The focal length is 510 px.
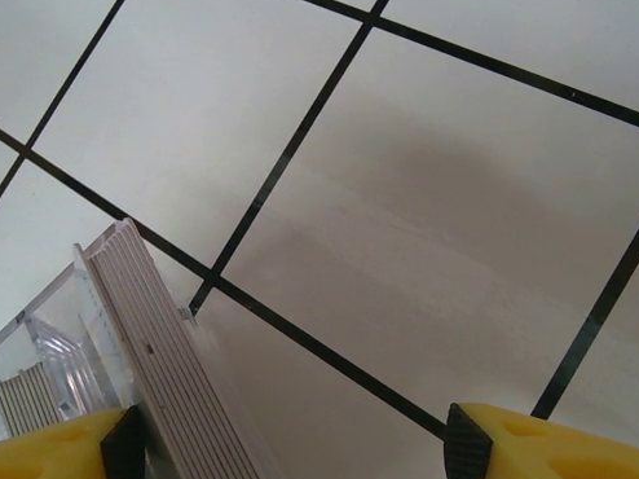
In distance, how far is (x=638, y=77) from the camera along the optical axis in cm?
14.8

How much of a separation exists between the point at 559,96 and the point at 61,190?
6.75 inches

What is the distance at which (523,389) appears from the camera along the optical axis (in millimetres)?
137

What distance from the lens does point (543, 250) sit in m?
0.143

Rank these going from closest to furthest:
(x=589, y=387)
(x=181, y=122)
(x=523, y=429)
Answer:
(x=523, y=429) → (x=589, y=387) → (x=181, y=122)

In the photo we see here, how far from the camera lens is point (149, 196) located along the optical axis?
17.7 centimetres

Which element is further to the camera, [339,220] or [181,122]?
[181,122]

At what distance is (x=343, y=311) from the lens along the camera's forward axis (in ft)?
0.499

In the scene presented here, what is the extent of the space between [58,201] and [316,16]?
11.6cm

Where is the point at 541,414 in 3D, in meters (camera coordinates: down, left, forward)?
(0.045, -0.057, 0.134)

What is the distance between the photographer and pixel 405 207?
0.508 feet

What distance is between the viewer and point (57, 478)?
0.206 ft

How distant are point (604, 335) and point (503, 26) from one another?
0.311 ft

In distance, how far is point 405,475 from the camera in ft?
0.453

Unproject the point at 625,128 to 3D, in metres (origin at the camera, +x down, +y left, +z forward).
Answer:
(-0.030, -0.084, 0.146)

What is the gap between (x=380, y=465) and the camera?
0.459 ft

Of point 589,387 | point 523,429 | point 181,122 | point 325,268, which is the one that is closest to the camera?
point 523,429

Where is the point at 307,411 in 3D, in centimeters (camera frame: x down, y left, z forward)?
(5.0, 0.4, 14.8)

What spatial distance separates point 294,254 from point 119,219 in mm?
67

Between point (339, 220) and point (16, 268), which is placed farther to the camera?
point (16, 268)

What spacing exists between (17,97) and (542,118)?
197mm

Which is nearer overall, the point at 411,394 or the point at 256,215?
the point at 411,394
